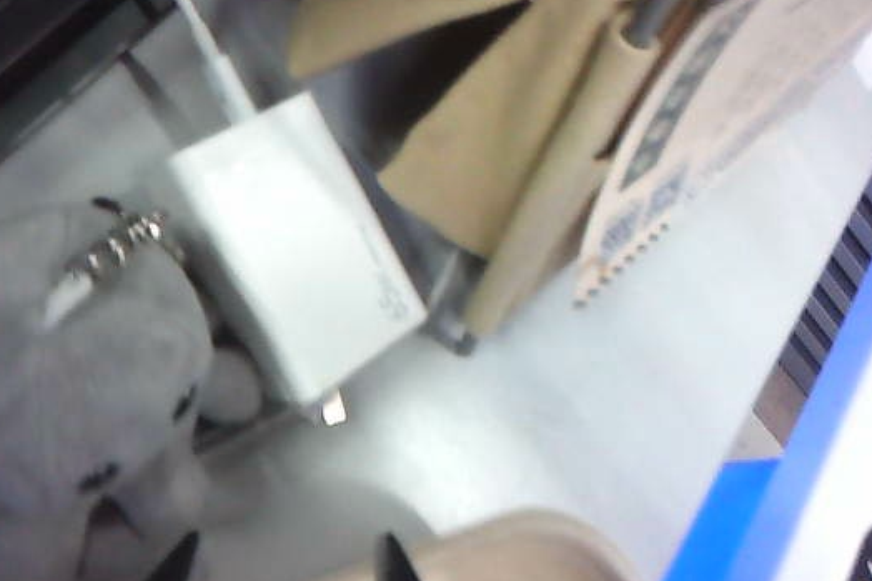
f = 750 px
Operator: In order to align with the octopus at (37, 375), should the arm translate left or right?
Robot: left
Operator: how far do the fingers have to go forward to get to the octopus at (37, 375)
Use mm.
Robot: 37
